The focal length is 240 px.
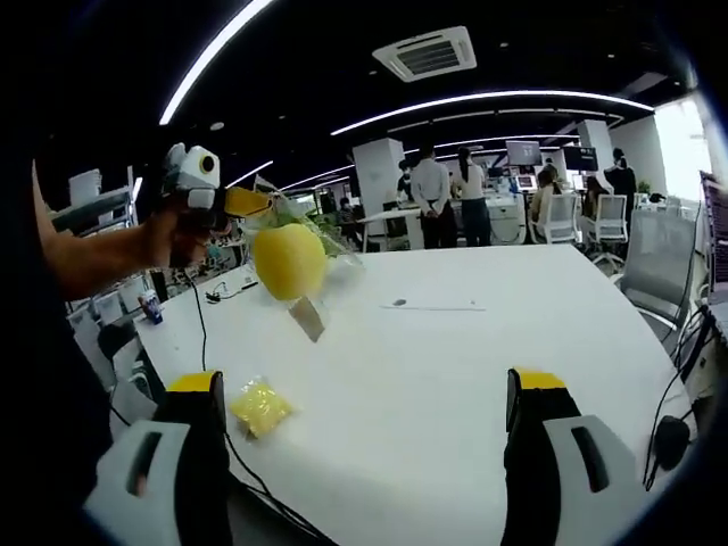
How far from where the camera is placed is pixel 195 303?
110.6 centimetres

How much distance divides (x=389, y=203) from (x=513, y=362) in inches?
206.65

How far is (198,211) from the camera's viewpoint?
0.221 metres

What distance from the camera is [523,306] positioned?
50.6 centimetres

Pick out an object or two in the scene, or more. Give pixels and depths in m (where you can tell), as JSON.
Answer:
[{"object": "white table", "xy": [455, 375], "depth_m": 0.370}, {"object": "black cable", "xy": [205, 332]}, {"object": "round yellow silicone block", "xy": [288, 259], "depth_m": 0.212}, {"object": "thin flat strip", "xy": [432, 308], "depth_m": 0.616}]

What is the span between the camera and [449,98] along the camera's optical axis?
2.973 metres

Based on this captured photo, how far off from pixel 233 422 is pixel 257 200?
39.2 cm

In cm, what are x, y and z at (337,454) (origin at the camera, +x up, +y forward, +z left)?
(-26.3, 26.2, 4.1)

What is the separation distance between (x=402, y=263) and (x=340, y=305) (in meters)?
0.411

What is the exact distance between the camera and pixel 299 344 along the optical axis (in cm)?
57.7

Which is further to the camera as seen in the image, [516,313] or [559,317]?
[516,313]

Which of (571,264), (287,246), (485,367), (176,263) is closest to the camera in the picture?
(287,246)

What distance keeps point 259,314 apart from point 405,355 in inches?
22.80

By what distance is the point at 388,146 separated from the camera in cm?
543.4

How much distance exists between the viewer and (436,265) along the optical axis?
931mm

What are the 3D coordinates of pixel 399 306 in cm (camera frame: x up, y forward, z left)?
(-10.8, 67.3, -9.6)

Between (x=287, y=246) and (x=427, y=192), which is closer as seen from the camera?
(x=287, y=246)

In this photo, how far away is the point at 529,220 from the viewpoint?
2319 mm
